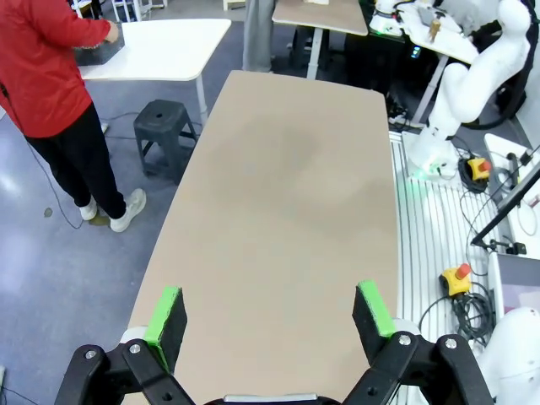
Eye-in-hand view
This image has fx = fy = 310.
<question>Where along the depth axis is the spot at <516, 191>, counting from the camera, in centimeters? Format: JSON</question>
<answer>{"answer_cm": 84.4}</answer>
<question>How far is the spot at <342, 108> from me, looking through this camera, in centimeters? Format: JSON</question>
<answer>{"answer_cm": 101.5}</answer>
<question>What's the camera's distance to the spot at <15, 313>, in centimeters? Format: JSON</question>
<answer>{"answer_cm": 136.2}</answer>
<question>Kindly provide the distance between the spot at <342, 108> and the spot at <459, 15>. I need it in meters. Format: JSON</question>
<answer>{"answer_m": 2.438}</answer>
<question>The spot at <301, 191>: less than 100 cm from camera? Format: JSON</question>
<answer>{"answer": true}</answer>
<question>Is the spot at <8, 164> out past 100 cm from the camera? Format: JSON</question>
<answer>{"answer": true}</answer>
